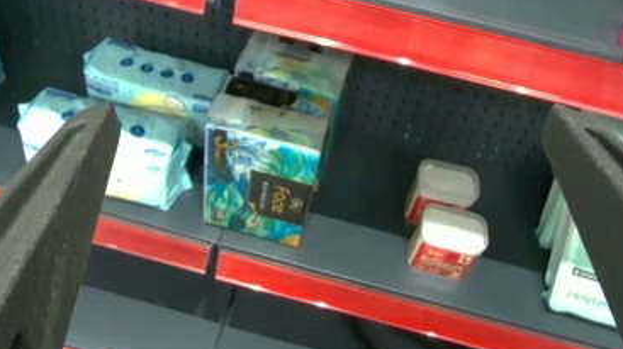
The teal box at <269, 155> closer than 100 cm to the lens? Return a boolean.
True
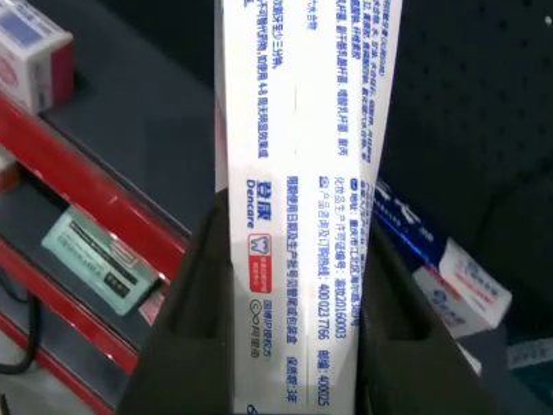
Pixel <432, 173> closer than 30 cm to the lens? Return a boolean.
False
